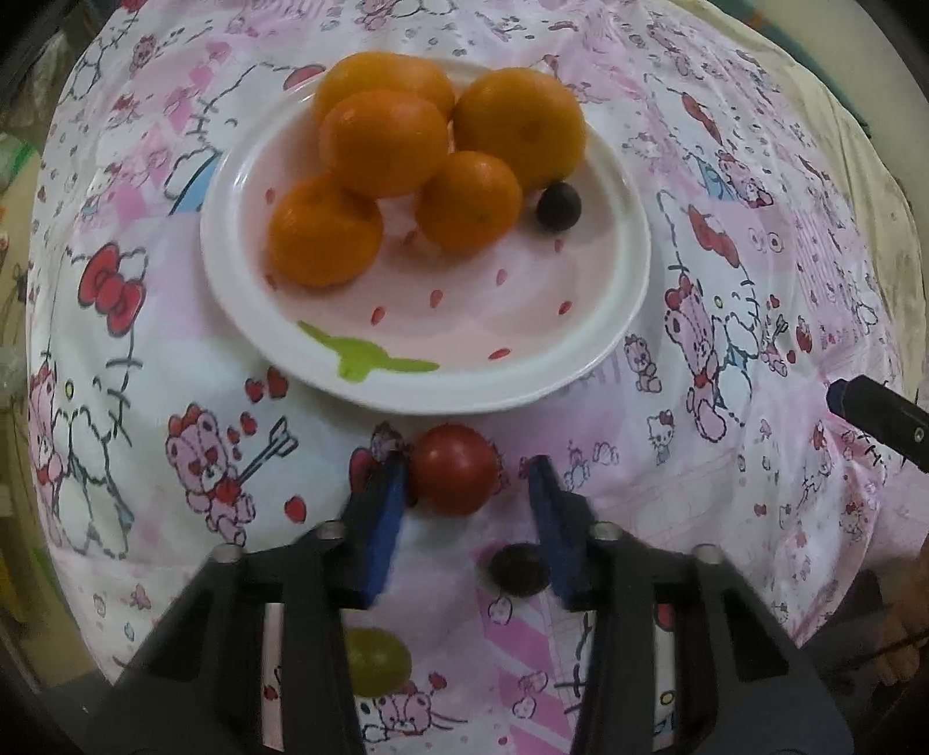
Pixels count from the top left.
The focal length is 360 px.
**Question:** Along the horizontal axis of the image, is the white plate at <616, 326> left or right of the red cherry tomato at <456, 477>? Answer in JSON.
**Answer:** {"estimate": "right"}

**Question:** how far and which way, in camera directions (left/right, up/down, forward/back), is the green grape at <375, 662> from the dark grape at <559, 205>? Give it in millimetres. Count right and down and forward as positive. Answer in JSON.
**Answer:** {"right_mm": -73, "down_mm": 173, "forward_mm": -62}

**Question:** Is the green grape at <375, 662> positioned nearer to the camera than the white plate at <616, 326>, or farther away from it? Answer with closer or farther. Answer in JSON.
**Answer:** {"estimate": "closer"}

